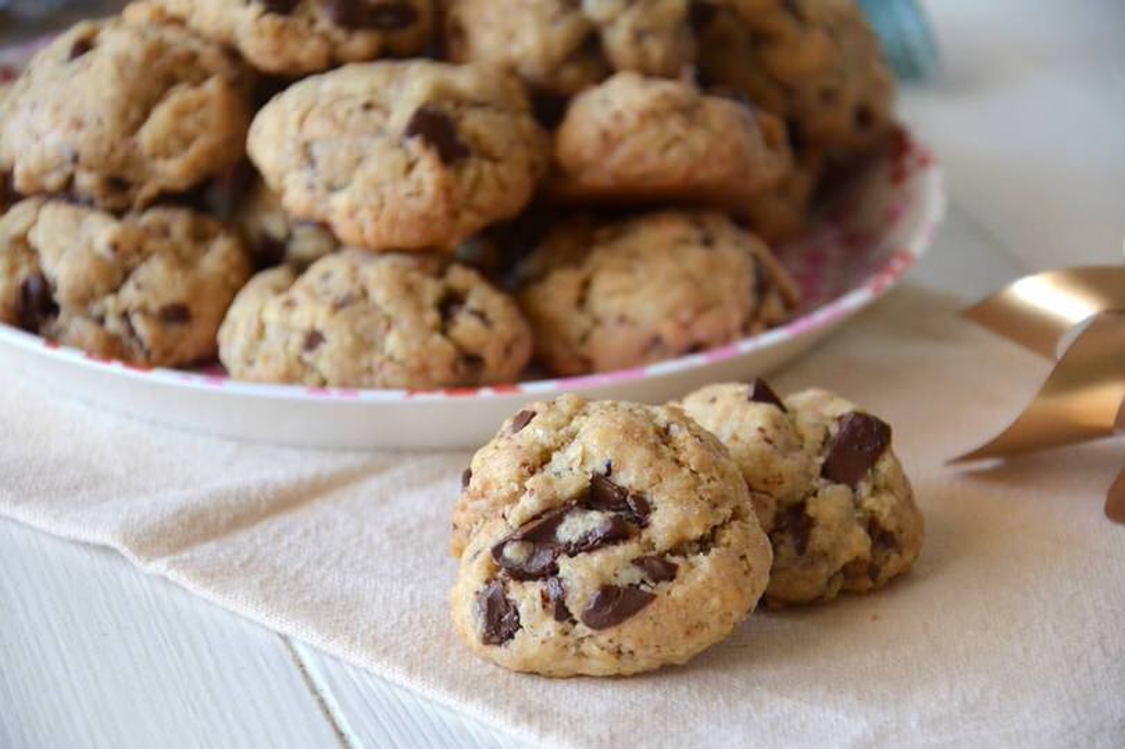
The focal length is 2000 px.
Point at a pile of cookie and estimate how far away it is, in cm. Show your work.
Location: (671, 525)
Endpoints: (459, 571), (904, 475)
Size in pixels = sqrt((904 - 459)**2 + (571 - 475)**2) = 455 px
Physical size ~ 7.9 cm
Distance from the camera = focal length * physical size / size in pixels = 2000 * 7.9 / 455 = 34.7 cm
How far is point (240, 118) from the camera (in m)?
0.449
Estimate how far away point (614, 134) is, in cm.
42.8
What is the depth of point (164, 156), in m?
0.441
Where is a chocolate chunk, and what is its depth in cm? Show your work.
Location: (532, 546)
Endpoints: (507, 571), (574, 506)
Size in pixels = sqrt((574 - 507)**2 + (571 - 506)**2) = 93 px
Physical size ~ 1.6 cm
Distance from the camera = focal length * physical size / size in pixels = 2000 * 1.6 / 93 = 34.4 cm
